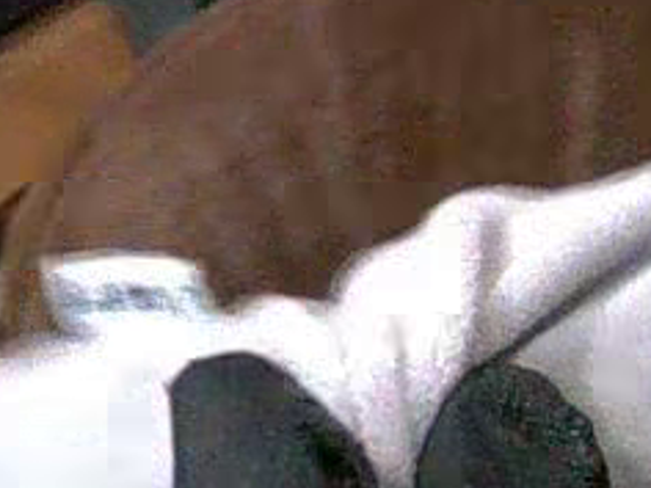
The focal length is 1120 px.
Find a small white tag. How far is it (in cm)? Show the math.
Position in the image: (97, 293)
Edges: (45, 295), (208, 295)
Apparent size = 208 − 45 = 163 px
Real size ≈ 1.9 cm
Distance = focal length × real size ÷ apparent size = 1120 × 1.9 ÷ 163 = 13.1 cm
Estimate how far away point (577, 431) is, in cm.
8.1
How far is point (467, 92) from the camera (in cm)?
72.8
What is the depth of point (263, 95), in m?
0.814
